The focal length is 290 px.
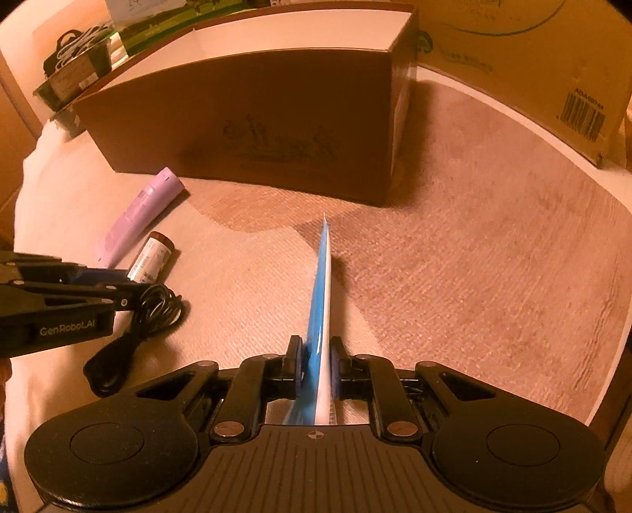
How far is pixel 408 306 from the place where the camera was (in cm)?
17.4

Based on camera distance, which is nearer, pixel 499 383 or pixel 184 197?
pixel 499 383

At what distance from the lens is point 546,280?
165 mm

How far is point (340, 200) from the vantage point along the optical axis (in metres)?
0.22

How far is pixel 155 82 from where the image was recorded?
0.535 feet

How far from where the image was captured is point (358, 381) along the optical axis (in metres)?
0.09

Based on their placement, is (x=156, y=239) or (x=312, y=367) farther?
(x=156, y=239)

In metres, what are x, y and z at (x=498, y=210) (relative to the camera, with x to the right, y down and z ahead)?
(0.147, -0.050, 0.201)

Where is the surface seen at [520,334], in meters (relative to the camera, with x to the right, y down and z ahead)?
(0.130, 0.038, 0.151)

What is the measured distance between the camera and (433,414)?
0.07 metres

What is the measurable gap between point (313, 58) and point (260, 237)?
129 millimetres

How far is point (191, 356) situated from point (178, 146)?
17.9 cm

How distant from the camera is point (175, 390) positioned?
0.246 feet

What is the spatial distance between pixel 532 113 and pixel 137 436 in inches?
17.67

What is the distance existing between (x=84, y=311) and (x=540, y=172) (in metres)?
0.38

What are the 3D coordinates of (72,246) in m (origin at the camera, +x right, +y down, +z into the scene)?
(-0.269, -0.030, 0.247)

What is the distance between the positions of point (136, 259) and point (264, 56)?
163 mm

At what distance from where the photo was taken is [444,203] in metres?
0.21

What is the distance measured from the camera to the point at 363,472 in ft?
0.15

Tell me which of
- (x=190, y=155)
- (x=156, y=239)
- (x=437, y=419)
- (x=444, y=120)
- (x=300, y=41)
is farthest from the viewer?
(x=300, y=41)

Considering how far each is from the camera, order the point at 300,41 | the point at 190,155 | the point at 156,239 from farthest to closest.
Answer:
1. the point at 300,41
2. the point at 190,155
3. the point at 156,239

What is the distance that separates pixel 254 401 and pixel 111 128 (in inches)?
12.20

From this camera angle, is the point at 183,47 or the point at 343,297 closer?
the point at 343,297
